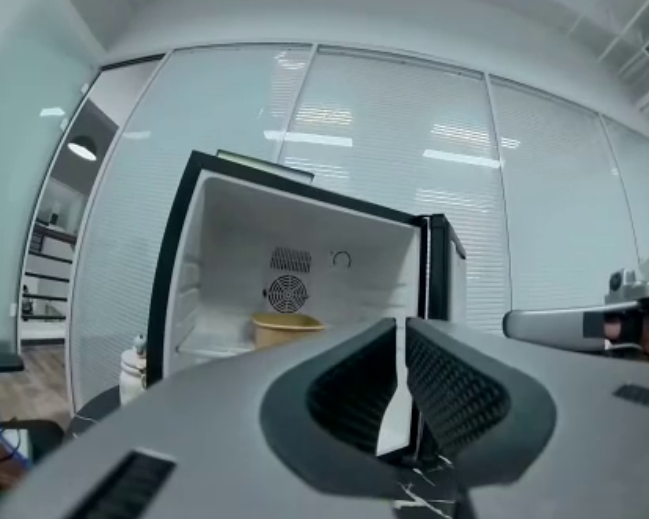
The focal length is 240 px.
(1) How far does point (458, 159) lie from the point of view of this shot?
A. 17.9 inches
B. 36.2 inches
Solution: B
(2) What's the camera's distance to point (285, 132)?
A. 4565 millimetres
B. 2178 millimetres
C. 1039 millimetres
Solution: C
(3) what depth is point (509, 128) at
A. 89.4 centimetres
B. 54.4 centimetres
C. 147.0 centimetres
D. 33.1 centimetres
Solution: A
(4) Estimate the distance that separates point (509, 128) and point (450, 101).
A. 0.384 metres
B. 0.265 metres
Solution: A
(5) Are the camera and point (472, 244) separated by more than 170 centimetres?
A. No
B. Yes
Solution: A
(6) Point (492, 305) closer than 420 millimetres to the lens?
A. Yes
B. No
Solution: B
